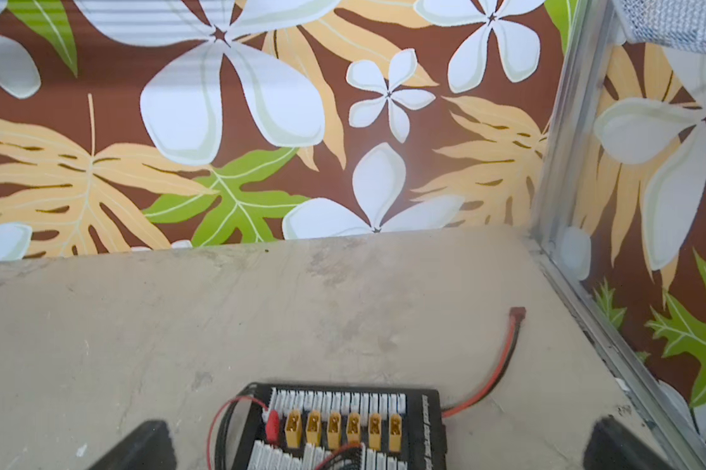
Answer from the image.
<question>In this image, is the charging board at pixel (344, 437) less than 100 millimetres from the tips of the fingers? (Y/N)</question>
<answer>N</answer>
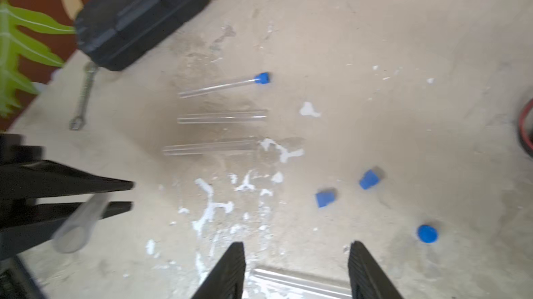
<question>In this image, is the blue stopper at pixel (262, 78) less than 200 millimetres from the tips of the fingers? (Y/N)</question>
<answer>N</answer>
